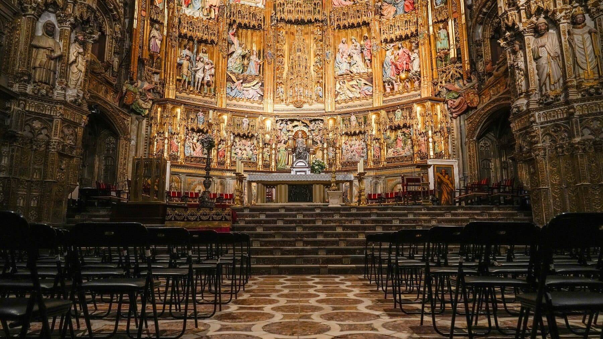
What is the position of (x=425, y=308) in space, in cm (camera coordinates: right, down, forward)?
(139, 156, 421)

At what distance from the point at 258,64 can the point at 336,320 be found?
16929 mm

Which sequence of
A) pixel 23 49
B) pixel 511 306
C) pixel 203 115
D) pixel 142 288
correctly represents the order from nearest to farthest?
pixel 142 288, pixel 511 306, pixel 23 49, pixel 203 115

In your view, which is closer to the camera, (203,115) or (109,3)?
(109,3)

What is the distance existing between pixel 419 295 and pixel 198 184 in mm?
12851

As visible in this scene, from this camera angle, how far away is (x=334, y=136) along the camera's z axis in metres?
17.9

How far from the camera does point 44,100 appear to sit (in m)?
10.3

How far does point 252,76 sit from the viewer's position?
18.7m

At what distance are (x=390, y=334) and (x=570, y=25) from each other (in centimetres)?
1046

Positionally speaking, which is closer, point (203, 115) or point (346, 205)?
point (346, 205)

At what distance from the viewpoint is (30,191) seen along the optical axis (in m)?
9.74

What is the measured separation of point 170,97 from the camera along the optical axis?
53.9 feet

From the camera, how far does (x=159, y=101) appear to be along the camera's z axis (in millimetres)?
16094

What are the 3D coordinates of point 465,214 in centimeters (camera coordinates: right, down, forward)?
(469, 128, 1076)

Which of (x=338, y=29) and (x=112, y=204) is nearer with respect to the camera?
(x=112, y=204)

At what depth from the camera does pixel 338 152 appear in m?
17.7

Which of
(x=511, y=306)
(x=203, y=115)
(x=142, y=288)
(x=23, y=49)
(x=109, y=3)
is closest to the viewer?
(x=142, y=288)

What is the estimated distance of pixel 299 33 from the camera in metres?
19.2

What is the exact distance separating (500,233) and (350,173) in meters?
14.5

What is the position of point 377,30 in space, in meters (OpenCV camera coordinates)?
(3.67, -6.71, 18.09)

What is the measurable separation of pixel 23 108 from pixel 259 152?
9.40m

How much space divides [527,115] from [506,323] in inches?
333

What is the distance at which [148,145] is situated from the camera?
51.1ft
